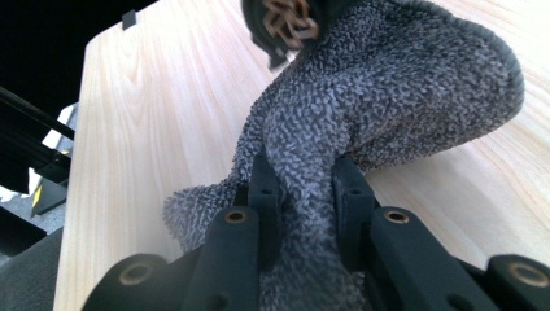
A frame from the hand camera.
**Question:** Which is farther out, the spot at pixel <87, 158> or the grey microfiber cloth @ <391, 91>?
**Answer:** the spot at pixel <87, 158>

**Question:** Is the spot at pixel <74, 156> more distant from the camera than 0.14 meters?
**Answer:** yep

